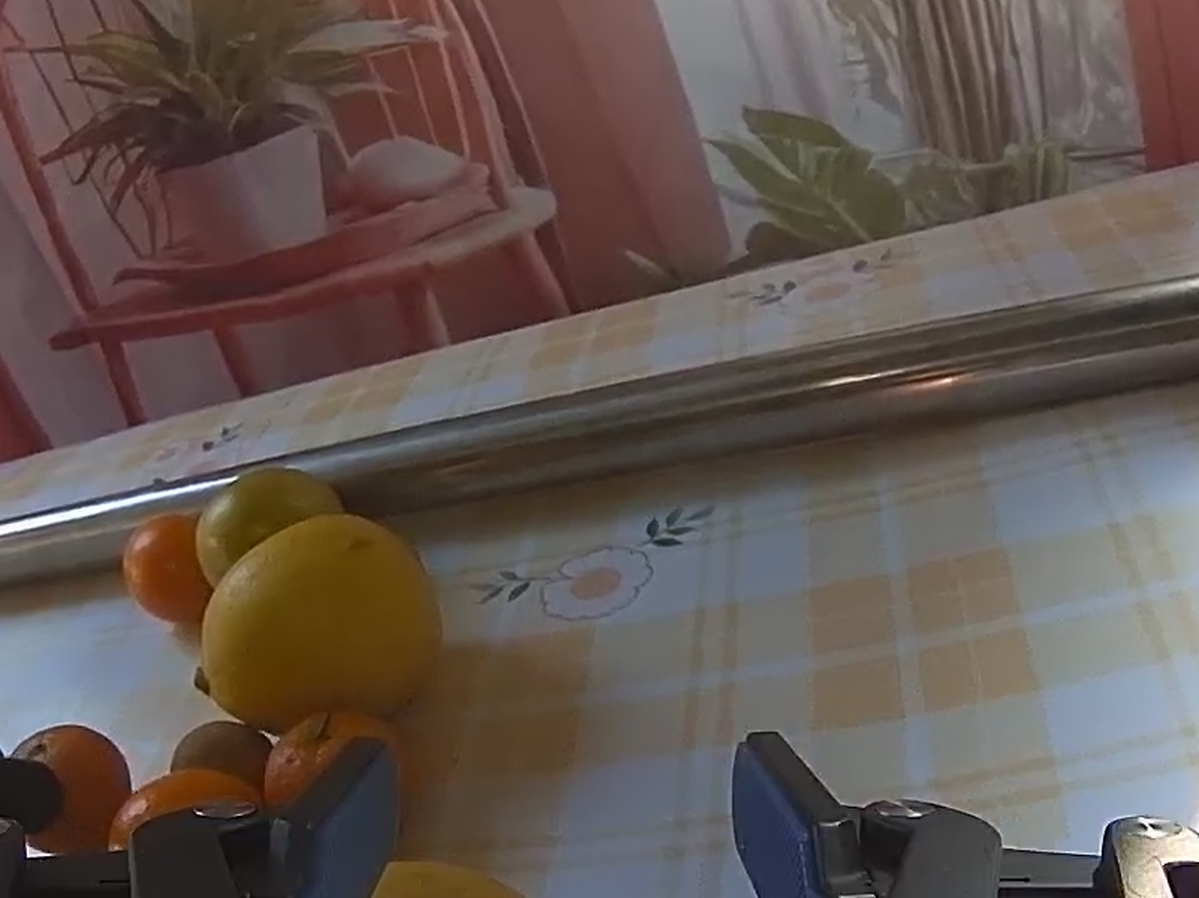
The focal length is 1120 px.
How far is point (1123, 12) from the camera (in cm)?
56.0
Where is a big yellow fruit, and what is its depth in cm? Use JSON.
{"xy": [321, 614], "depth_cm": 26.0}
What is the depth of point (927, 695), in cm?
23.0
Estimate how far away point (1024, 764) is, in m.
0.20
